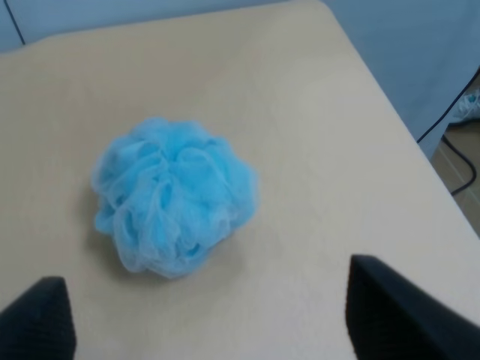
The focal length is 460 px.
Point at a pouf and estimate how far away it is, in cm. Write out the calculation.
Location: (174, 196)
Opposite edges: (114, 241), (225, 140)
Size in the image = sqrt((225 - 114)^2 + (241 - 140)^2) = 150 px
Actual size ≈ 12.5 cm
Distance from the camera = focal length * actual size / size in the image = 460 * 12.5 / 150 = 38.3 cm
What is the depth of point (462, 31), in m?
0.857
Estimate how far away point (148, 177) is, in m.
0.352
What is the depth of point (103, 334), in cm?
38.4
